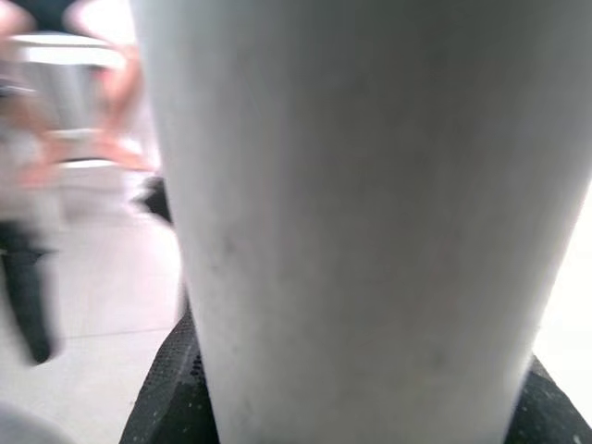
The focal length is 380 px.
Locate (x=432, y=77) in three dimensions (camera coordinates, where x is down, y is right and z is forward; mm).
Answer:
(-15, 14, 39)

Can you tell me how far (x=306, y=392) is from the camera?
5.8 centimetres

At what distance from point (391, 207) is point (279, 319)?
0.023 meters

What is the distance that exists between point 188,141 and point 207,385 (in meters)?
0.040

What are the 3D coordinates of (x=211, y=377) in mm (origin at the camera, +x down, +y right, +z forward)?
(26, -14, 62)

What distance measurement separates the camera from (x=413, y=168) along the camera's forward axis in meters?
0.043

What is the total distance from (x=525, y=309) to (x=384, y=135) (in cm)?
3.5

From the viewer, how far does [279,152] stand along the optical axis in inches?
1.75

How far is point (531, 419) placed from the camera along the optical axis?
6.2 cm

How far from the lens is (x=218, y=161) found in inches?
1.91

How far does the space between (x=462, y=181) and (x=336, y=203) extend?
1.5cm

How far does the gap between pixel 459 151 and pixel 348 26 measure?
0.018 metres

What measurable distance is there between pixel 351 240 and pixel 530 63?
0.089ft

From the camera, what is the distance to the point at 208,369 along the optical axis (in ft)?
0.205

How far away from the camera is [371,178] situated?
0.044m

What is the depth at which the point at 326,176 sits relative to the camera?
0.044 meters

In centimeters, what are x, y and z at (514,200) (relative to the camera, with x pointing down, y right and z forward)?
(-0.2, 2.7, 4.5)

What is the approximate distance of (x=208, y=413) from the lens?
0.061 metres
